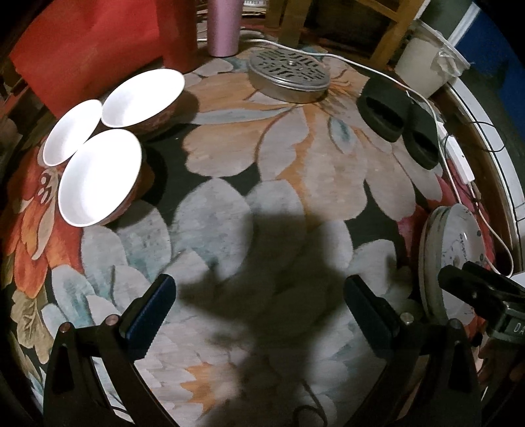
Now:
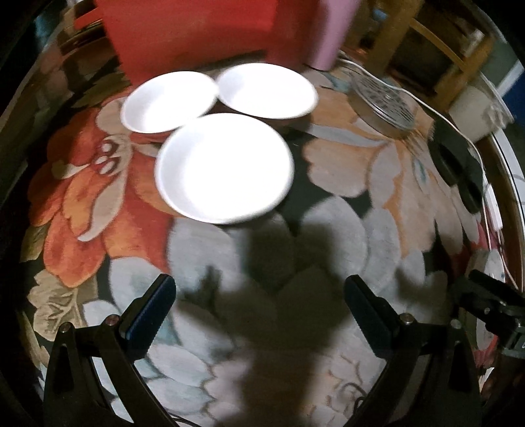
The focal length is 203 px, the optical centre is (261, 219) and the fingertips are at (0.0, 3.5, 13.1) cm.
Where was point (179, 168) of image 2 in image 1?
[74, 191]
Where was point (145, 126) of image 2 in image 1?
[63, 157]
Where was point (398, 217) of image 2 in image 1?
[301, 187]
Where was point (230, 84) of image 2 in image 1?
[112, 102]
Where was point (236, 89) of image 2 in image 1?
[118, 105]
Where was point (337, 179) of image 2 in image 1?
[218, 161]
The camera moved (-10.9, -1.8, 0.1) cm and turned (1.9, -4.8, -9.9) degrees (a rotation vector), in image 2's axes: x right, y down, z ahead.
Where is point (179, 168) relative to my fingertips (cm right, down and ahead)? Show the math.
In image 1: (74, 191)
Lens distortion: too large to triangulate
Depth by eye ≈ 16.5 cm
Right of the camera ≈ -7.3 cm
Down from the camera ≈ -4.5 cm
From the fingertips = (right, down, depth) - fingertips = (-7.3, -4.5, 16.5) - (0.0, 3.5, 13.1) = (-7.3, -8.0, 3.4) cm
Would the fingertips close on that exact spot? no
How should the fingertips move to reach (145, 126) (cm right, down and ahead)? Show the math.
In image 1: (63, 157)
Lens distortion: too large to triangulate
Depth by eye ≈ 19.3 cm
Right of the camera ≈ -13.8 cm
Down from the camera ≈ -10.9 cm
From the fingertips = (right, down, depth) - fingertips = (-13.8, -10.9, 19.3) - (0.0, 3.5, 13.1) = (-13.8, -14.4, 6.2) cm
Would the fingertips close on that exact spot? no
